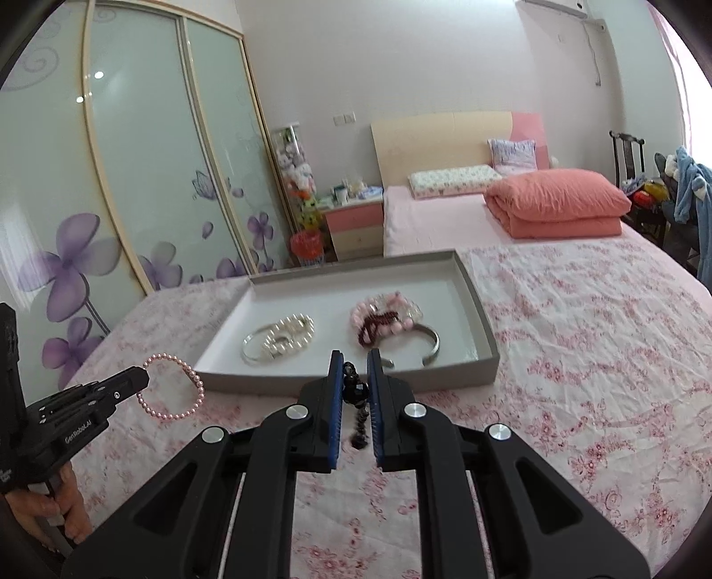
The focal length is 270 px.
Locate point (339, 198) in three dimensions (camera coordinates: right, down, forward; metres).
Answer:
(-0.124, -0.697, 2.045)

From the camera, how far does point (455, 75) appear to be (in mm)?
1606

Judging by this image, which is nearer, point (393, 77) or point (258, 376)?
point (258, 376)

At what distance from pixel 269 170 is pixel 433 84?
1545 millimetres

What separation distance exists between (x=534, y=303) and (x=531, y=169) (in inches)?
80.48

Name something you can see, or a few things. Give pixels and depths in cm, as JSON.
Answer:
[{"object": "tray", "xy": [483, 321], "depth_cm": 24.6}, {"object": "black beads", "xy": [358, 392], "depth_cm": 11.1}]

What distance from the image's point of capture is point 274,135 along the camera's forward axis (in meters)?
1.939

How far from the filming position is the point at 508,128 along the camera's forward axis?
1.700 metres

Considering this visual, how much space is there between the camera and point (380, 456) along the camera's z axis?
0.210 ft

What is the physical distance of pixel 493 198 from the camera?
1.293 m

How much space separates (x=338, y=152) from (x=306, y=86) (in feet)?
2.196

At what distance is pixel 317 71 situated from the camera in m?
1.712

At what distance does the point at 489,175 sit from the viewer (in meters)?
1.637

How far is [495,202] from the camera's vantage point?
1263 mm

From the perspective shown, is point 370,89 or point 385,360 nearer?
point 385,360

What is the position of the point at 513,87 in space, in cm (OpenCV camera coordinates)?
(132.1, -169.4, 154.3)

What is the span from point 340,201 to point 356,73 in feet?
3.639

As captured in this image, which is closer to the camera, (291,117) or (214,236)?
(214,236)
